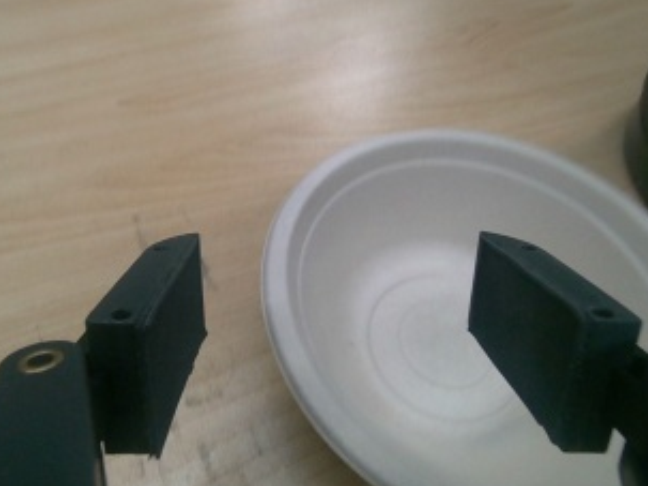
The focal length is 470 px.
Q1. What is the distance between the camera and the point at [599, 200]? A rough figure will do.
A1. 17 centimeters

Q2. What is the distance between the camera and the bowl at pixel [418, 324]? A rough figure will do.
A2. 18 centimeters

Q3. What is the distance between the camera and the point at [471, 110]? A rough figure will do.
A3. 27 centimeters

